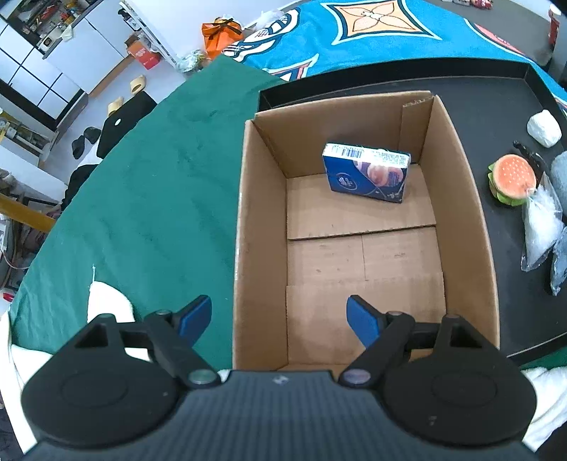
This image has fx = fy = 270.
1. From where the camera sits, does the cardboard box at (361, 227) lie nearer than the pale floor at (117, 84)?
yes
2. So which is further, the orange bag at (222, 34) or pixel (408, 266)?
the orange bag at (222, 34)
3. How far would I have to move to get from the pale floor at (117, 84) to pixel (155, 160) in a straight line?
~208.3 centimetres
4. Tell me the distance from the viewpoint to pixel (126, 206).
~38.3 centimetres
